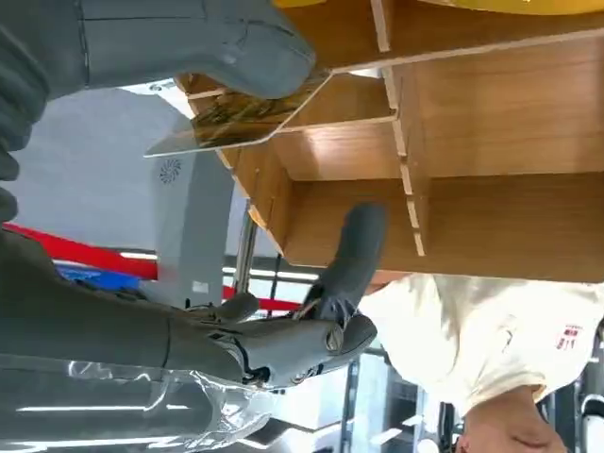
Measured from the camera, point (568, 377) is 89 cm away.
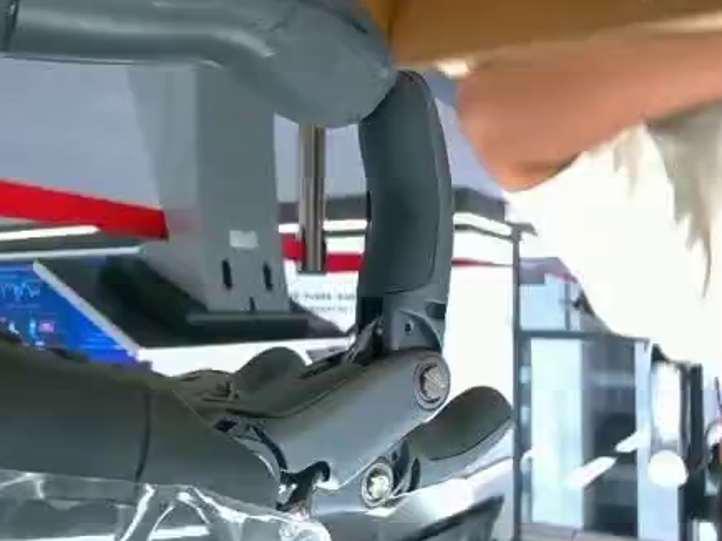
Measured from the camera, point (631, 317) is 75 cm away.
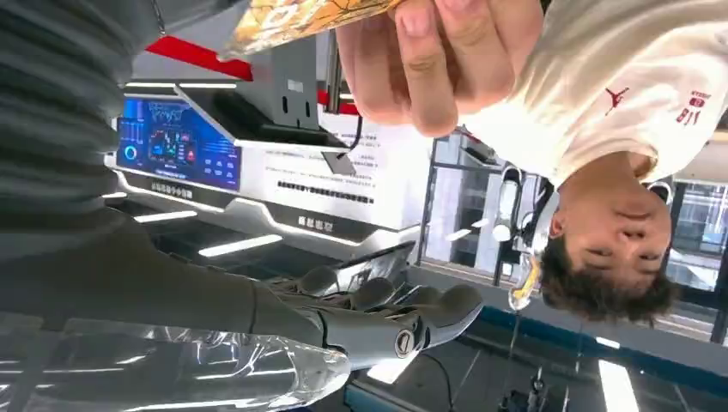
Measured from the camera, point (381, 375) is 271 cm away.
